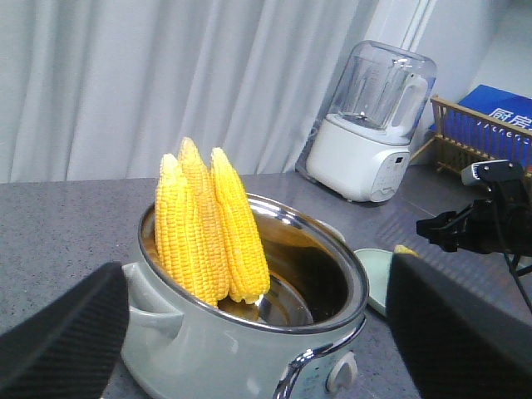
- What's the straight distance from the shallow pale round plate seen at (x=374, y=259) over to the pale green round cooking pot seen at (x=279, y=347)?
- About 45.3 cm.
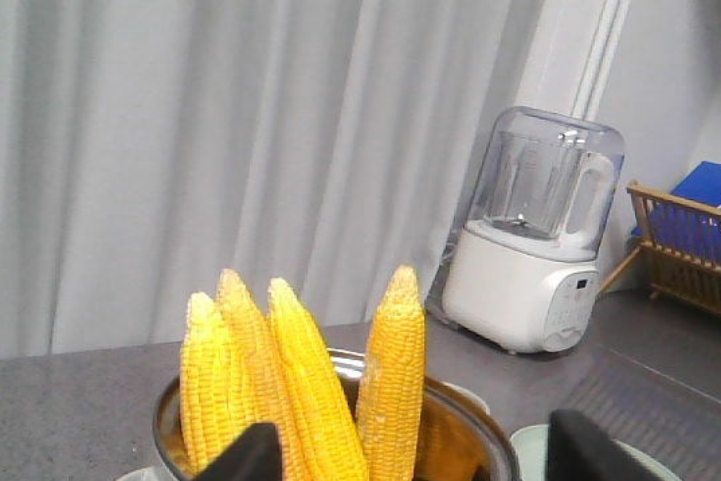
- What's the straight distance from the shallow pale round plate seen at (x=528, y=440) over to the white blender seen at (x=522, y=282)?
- About 29.2 cm.
